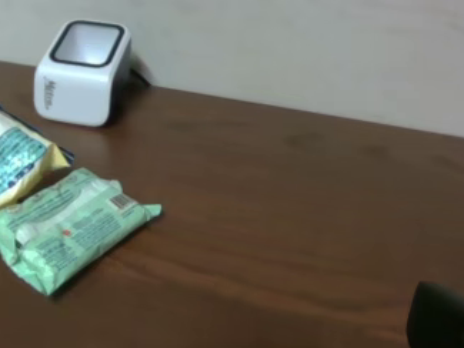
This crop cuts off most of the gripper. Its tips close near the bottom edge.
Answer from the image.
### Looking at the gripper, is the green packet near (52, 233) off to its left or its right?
Left.

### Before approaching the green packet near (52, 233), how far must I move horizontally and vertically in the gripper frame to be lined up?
78 mm to the left, 105 mm down.

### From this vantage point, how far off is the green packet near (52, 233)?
318 mm.

